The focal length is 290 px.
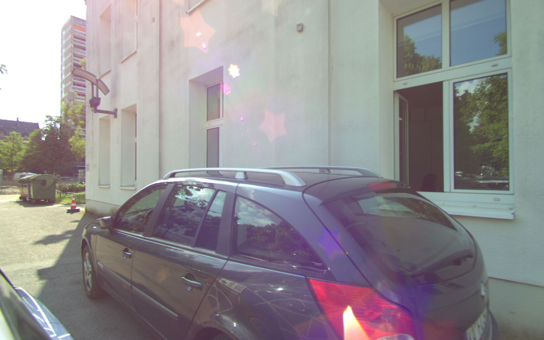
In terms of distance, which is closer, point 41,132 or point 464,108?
point 464,108

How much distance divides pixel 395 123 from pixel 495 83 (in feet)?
3.18

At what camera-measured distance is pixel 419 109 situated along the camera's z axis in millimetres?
2972

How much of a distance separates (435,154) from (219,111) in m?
3.66

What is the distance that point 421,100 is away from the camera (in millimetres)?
2973

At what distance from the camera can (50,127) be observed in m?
50.1

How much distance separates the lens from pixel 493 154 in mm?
2864

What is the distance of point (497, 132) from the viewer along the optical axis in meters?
2.94

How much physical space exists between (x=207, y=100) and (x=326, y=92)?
2693 millimetres

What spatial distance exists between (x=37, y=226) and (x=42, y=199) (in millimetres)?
5737

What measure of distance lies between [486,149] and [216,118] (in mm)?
4110

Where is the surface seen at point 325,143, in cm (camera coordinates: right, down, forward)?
(69, -34, 373)

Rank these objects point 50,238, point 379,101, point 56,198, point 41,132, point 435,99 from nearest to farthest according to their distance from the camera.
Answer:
point 435,99 → point 379,101 → point 50,238 → point 56,198 → point 41,132

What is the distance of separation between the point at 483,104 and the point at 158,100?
6627 millimetres

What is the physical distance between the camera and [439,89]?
2.85 m

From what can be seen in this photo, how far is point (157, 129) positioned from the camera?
808cm

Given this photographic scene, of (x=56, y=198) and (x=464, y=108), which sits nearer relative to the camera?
(x=464, y=108)

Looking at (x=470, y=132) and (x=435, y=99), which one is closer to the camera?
(x=470, y=132)

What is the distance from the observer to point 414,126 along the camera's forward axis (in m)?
2.92

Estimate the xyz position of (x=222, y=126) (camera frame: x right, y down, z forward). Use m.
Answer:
(-0.90, -0.77, 5.17)

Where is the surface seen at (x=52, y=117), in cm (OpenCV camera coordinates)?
(-4078, -942, 5220)

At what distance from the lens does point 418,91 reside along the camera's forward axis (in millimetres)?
2938

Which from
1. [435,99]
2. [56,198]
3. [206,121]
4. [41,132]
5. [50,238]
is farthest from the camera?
[41,132]
